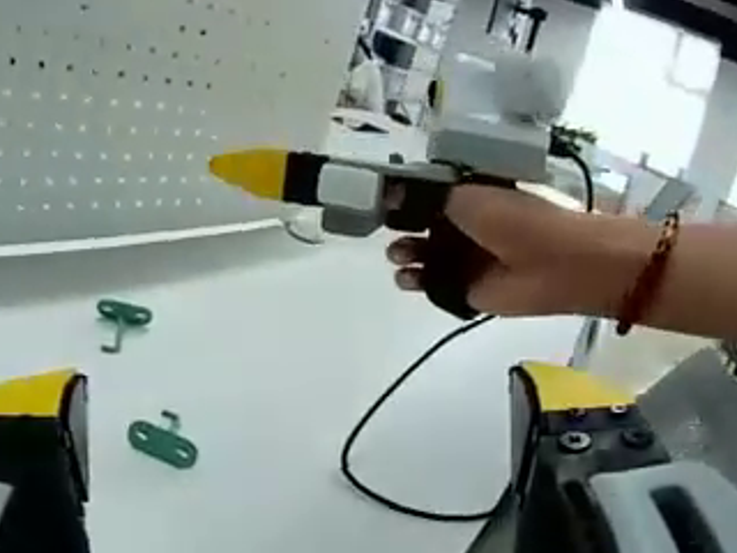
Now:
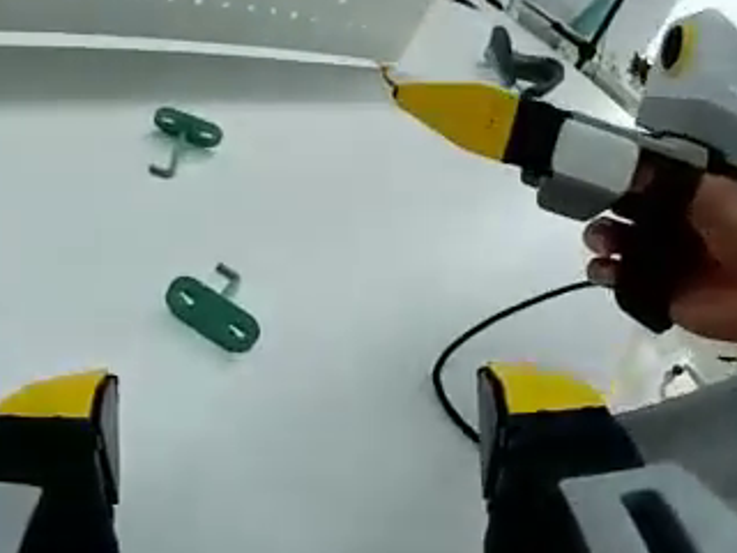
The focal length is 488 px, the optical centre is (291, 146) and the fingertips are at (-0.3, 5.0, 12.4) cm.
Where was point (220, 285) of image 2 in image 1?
[166, 424]
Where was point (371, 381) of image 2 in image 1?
[292, 473]
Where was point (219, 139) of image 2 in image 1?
[150, 317]
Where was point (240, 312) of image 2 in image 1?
[183, 439]
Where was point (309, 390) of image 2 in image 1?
[244, 487]
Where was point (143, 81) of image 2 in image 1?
[84, 282]
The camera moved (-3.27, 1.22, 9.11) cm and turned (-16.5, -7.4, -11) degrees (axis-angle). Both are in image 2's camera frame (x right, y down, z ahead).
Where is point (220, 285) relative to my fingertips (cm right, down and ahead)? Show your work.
In image 1: (166, 424)
Lens distortion: too large to triangulate
Estimated depth ≈ 23.2 cm
Right of the camera ≈ -3.5 cm
Down from the camera ≈ 6.8 cm
From the fingertips = (right, down, depth) - fingertips = (-3.5, 6.8, 23.2) - (-0.3, 5.0, 12.4) = (-3.2, 1.8, 10.8) cm
Would closing now pinch that exact spot? no
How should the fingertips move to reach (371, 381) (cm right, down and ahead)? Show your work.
In image 1: (292, 473)
Lens distortion: too large to triangulate
Estimated depth ≈ 22.0 cm
Right of the camera ≈ 4.0 cm
Down from the camera ≈ 11.6 cm
From the fingertips = (right, down, depth) - fingertips = (4.0, 11.6, 22.0) - (-0.3, 5.0, 12.4) = (4.3, 6.6, 9.6) cm
Would closing now pinch that exact spot? no
